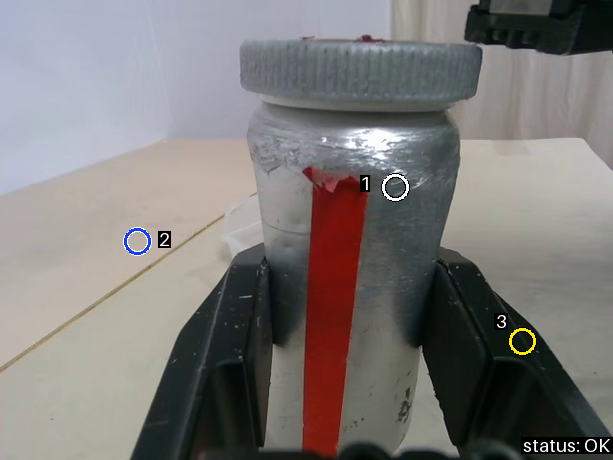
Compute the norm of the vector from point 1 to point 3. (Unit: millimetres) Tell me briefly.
Roughly 33 millimeters.

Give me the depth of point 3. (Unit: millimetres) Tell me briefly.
Estimated at 63 millimeters.

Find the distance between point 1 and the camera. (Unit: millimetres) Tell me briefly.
That's 64 millimeters.

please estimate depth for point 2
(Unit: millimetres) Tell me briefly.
Point 2 sits about 360 millimeters away.

